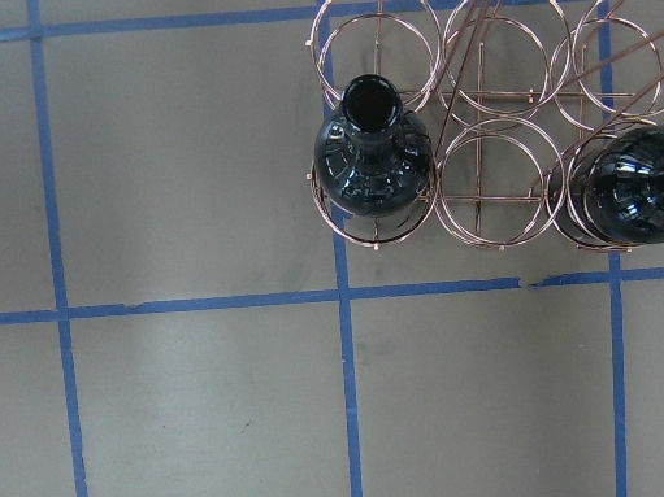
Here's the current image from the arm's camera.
Along the camera's axes, how far is it from the round lip @ 365,87 to the bottle @ 372,155 in each of left/right, up/down and forward/back? In millimetres, please. right: 1, down: 18, forward: 45
width of the round lip less than 12 mm? nope
